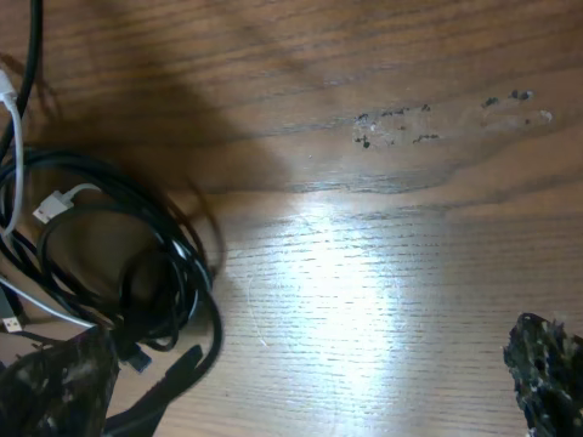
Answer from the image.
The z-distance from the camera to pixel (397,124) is 17.4cm.
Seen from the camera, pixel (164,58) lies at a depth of 19.1cm.
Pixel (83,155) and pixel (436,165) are 18.9cm apart.
